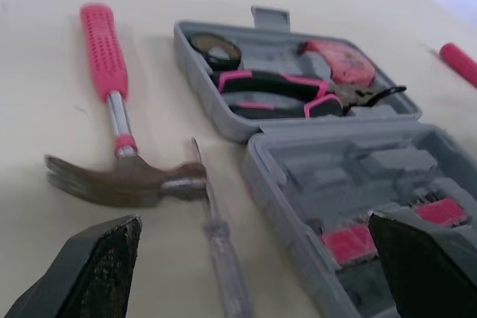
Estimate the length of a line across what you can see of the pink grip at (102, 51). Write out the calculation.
Real size ~ 2.0 cm
Edge pixels: (88, 54), (120, 48)
Apparent size = sqrt((120 - 88)**2 + (54 - 48)**2) = 33 px
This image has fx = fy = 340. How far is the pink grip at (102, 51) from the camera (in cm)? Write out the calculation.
Depth = focal length * real size / apparent size = 340 * 2.0 / 33 = 20.6 cm
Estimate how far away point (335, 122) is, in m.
0.225
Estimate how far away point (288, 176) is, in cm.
19.2
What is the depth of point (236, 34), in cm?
26.4
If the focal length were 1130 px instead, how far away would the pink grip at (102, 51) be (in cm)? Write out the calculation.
Depth = focal length * real size / apparent size = 1130 * 2.0 / 33 = 68.5 cm
